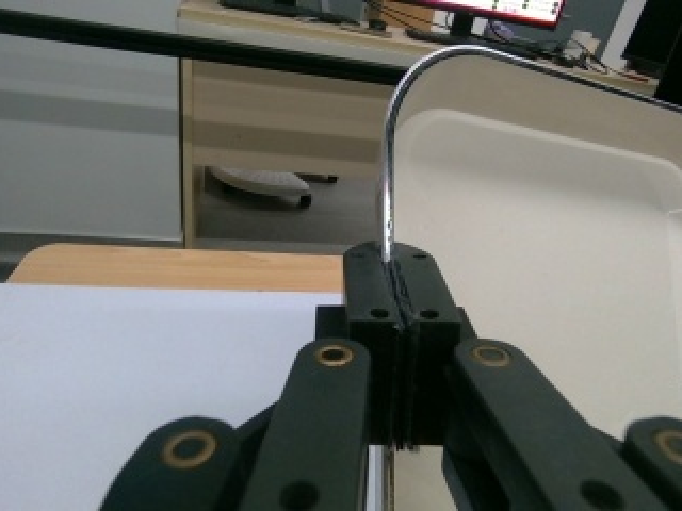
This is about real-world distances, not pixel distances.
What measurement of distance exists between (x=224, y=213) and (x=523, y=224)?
1.667 meters

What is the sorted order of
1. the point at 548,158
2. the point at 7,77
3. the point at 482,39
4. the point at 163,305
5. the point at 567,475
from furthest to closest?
1. the point at 482,39
2. the point at 7,77
3. the point at 163,305
4. the point at 548,158
5. the point at 567,475

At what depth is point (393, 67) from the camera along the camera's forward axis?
1.002m

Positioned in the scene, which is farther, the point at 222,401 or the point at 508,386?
the point at 222,401

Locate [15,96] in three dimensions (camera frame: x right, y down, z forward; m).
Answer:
(-0.806, -0.394, 1.124)

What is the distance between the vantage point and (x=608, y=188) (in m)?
0.208

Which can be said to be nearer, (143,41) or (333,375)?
(333,375)

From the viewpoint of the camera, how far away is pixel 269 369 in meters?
0.311

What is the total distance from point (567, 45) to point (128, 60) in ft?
4.682

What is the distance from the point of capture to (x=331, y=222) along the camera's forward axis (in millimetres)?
1886

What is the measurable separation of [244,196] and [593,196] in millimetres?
1786

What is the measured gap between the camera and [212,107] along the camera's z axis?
126.1 cm

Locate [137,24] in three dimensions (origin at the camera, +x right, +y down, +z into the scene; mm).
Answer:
(-491, -558, 1097)

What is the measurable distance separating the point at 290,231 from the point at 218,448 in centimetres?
172.5

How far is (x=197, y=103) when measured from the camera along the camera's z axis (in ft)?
4.091

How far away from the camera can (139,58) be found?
1.136m

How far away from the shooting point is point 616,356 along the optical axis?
18.4cm

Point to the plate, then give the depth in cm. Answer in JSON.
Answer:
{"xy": [567, 265], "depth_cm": 19.0}
